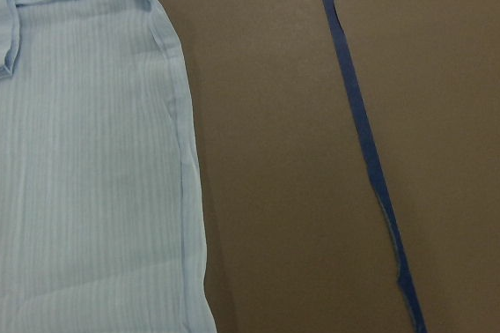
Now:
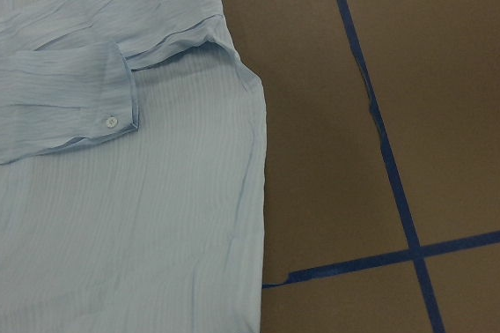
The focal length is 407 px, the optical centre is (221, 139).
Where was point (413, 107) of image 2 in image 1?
[446, 241]
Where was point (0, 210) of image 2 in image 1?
out of view
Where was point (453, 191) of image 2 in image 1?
out of view
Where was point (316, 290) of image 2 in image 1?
out of view
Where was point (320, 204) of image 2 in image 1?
out of view
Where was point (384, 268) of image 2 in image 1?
out of view
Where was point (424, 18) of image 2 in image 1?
[467, 102]
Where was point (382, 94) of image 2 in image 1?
[399, 214]
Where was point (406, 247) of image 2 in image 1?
out of view
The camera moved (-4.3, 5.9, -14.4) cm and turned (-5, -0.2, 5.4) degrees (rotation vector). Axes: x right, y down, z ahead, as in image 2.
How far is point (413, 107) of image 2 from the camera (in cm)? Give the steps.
Match in image 1: (446, 241)
Lens distortion: small
With the camera's turn undone = (446, 241) rotated by (5, 0.2, -5.4) degrees = (451, 183)
Disparity in y = 183 - 107 = 76 px
Pixels from centre = 183 - 139 = 44 px
Depth = (focal length · move down - pixels from centre · move ahead) / disparity = (407 · 5.9 - 44 · (-14.4)) / 76 = (2401.3 - (-633.6)) / 76 = 3034.9 / 76 = 39.9 cm
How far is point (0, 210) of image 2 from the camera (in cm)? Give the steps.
Match in image 1: out of view, so can't triangulate
Depth ≈ 41.4 cm
